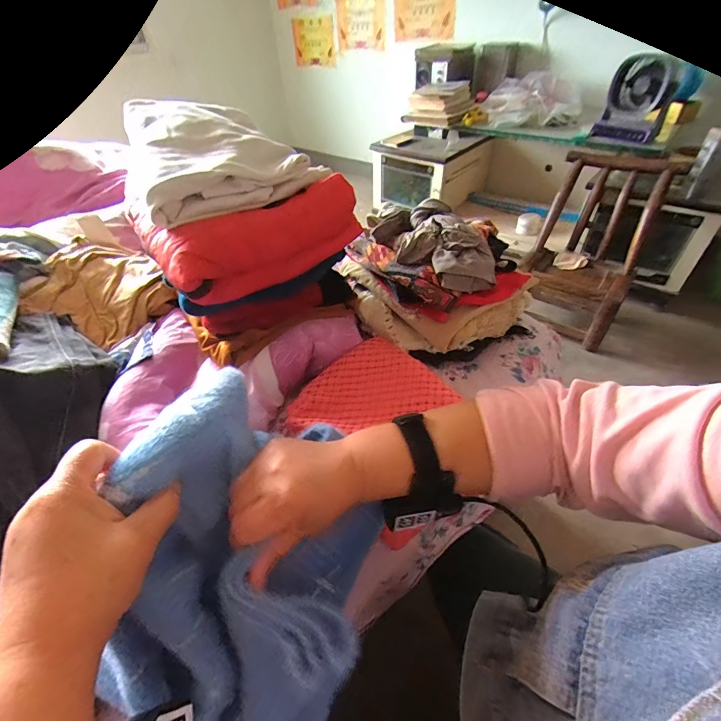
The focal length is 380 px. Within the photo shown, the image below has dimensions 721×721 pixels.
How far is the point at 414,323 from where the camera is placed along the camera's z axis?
1.831ft

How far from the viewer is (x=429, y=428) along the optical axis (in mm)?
307

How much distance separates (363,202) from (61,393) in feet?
7.008

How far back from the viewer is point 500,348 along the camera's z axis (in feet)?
1.950

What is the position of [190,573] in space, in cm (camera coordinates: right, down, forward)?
(-11.5, 14.3, 25.4)

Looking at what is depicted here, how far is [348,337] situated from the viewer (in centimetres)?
57.9

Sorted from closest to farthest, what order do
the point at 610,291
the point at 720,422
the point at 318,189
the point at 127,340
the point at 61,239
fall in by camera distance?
the point at 720,422 → the point at 318,189 → the point at 127,340 → the point at 61,239 → the point at 610,291

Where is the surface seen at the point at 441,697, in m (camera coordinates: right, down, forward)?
(0.124, 0.517, 0.580)

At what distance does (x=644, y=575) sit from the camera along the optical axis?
0.204 meters

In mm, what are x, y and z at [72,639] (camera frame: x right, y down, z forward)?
(-127, 123, 167)

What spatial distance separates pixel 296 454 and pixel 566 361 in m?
1.296

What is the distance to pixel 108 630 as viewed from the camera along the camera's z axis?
0.180 m

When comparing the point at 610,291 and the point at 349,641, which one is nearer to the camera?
the point at 349,641

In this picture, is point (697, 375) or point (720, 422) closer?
point (720, 422)

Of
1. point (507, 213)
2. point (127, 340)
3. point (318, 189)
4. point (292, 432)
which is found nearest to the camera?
point (318, 189)

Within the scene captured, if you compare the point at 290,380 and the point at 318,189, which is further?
the point at 290,380

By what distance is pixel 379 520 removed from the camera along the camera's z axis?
354 mm

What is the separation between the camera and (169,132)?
447mm

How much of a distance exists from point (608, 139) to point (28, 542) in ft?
5.773

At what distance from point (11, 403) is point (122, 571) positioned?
33.8 centimetres

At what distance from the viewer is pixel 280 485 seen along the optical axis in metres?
0.257

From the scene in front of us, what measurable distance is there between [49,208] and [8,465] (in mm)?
875

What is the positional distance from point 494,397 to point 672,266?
5.118ft
